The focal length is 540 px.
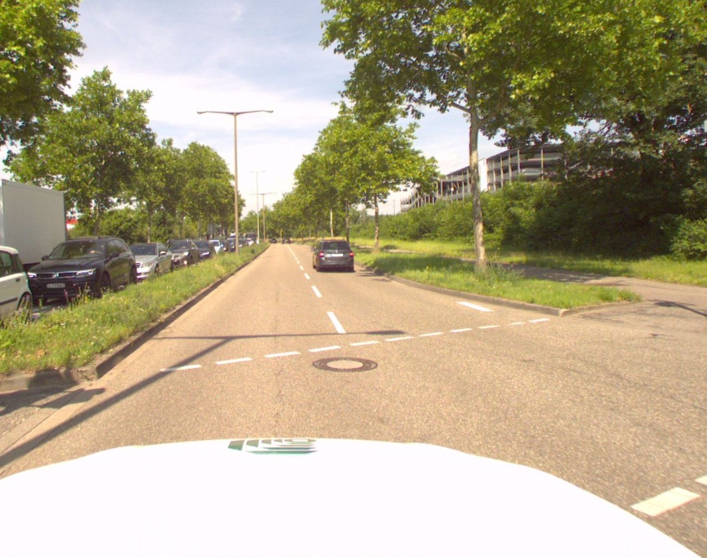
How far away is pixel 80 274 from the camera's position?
11876 mm

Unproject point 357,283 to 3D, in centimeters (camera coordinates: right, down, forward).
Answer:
(-5, 13, 1747)

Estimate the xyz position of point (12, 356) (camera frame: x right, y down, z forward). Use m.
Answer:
(-3.57, 0.82, 5.20)

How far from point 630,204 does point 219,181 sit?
1817 inches

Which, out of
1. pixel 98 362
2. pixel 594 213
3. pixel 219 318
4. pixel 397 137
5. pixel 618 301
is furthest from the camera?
pixel 397 137

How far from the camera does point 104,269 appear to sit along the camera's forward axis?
12.9 metres

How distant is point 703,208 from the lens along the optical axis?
24907mm

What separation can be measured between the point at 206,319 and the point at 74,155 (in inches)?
1107

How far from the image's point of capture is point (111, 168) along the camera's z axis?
33535 millimetres

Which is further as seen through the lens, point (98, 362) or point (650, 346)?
point (650, 346)

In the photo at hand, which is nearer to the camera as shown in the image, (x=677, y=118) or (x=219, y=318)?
(x=219, y=318)

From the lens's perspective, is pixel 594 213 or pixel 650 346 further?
pixel 594 213

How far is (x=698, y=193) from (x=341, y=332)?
21.2 m

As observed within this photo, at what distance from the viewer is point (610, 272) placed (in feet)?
64.9

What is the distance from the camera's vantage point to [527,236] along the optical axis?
36.6 metres

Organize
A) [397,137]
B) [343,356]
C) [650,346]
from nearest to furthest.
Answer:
1. [343,356]
2. [650,346]
3. [397,137]

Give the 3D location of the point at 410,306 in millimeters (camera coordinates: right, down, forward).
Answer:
(1070, 536, 11943)

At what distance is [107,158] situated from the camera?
32274 millimetres

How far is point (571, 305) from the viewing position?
1139cm

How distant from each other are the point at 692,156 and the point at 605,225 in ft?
23.6

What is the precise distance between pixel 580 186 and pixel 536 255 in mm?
3956

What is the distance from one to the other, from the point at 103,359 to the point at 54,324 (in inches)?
49.5

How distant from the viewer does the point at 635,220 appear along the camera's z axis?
29.9 metres
